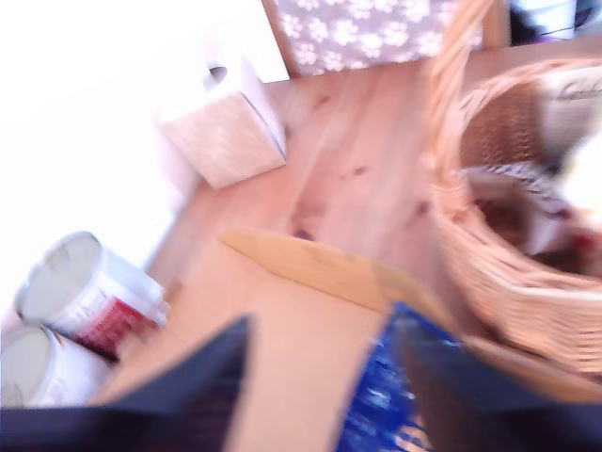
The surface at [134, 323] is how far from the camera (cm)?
43.6 cm
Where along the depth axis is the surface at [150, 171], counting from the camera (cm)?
56.0 cm
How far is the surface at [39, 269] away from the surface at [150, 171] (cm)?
18.3 cm
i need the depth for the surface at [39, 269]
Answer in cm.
43.5 cm
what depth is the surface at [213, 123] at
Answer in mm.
513 mm
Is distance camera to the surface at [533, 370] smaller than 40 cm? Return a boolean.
true
